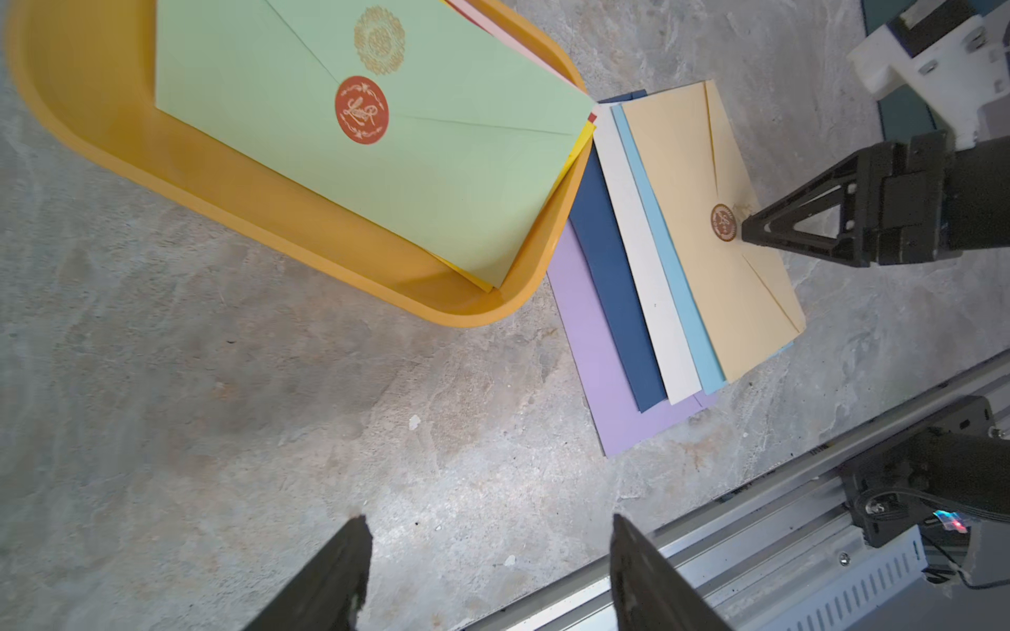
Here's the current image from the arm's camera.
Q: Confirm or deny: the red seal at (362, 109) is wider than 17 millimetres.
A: yes
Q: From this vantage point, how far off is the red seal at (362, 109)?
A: approximately 192 millimetres
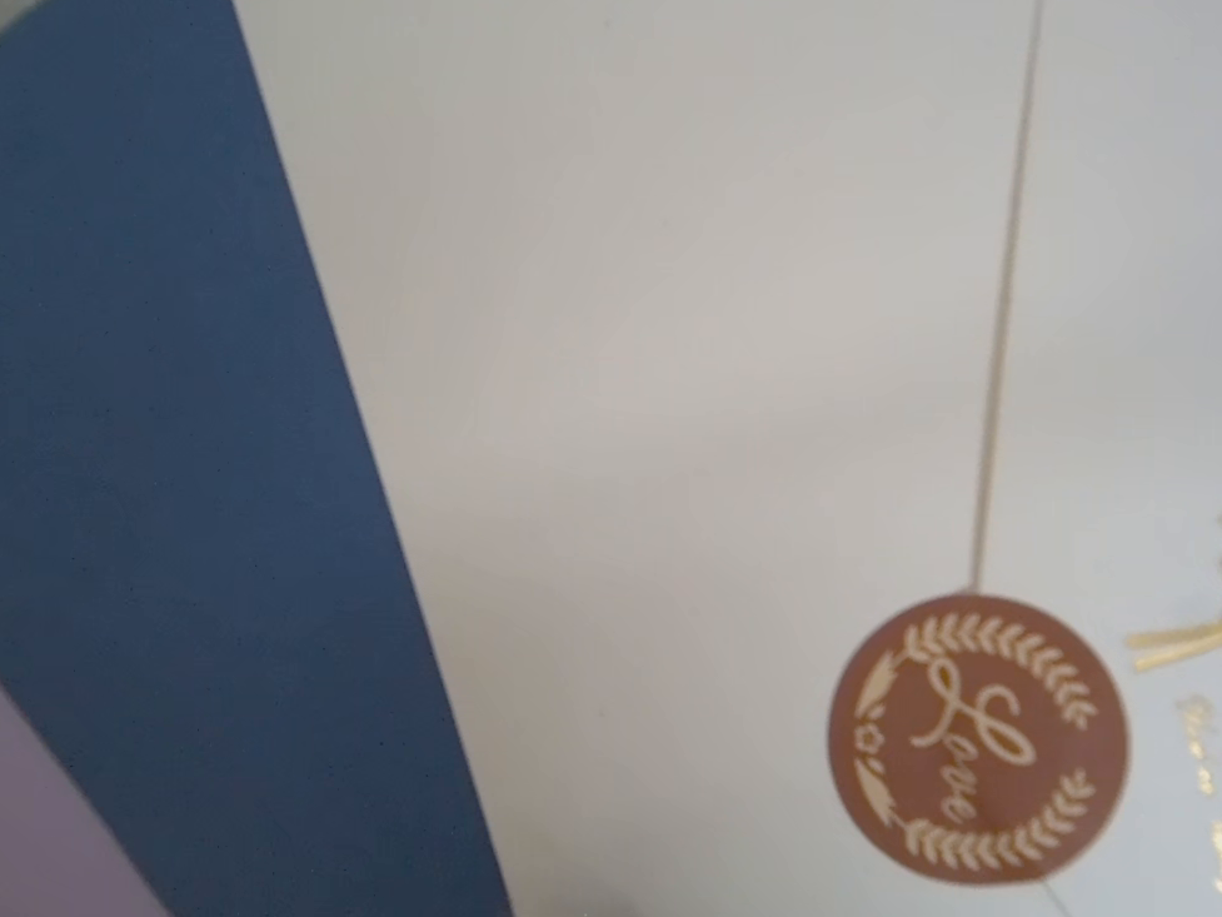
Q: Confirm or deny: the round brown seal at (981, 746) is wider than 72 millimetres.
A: no
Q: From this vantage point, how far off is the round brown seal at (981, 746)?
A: approximately 93 millimetres
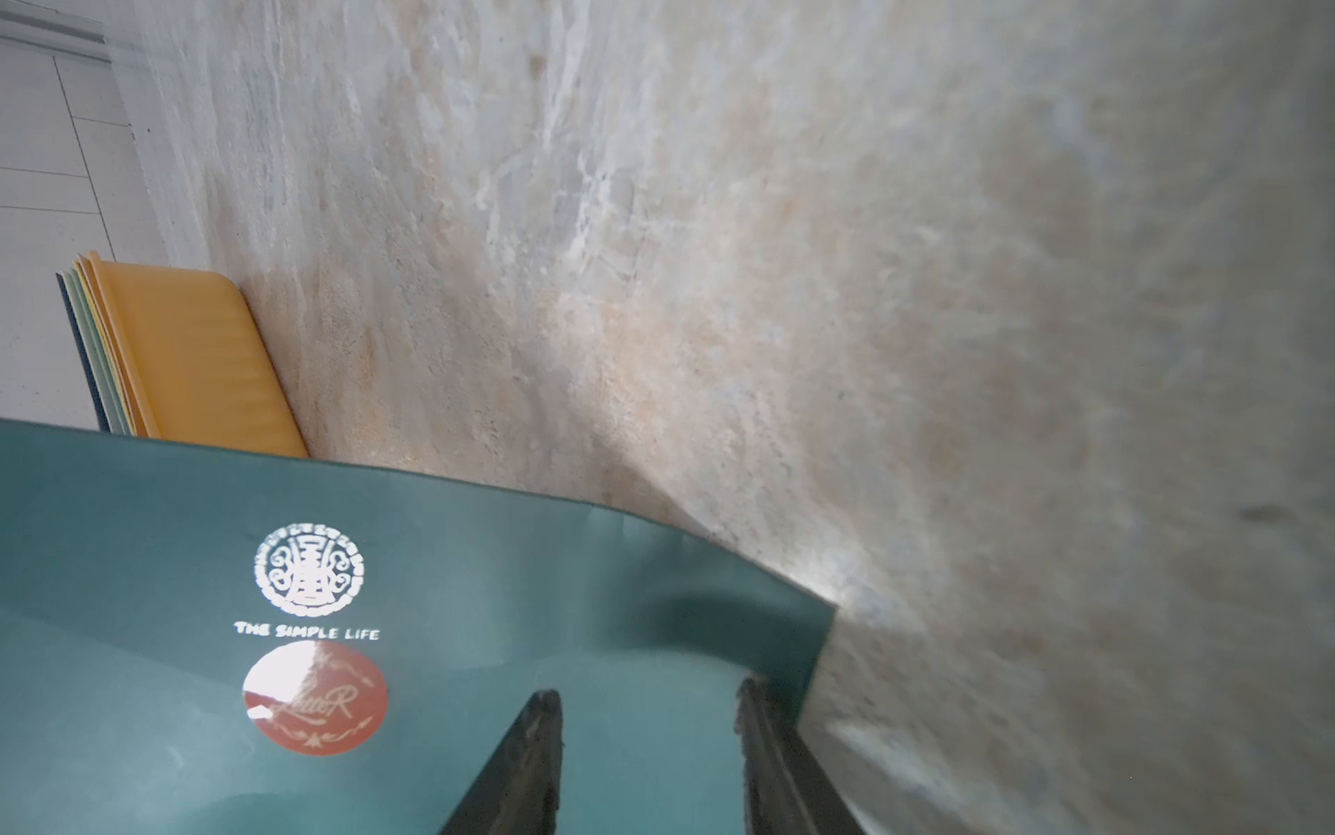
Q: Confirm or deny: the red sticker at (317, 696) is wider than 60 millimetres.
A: no
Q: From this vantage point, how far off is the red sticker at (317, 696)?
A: approximately 115 millimetres
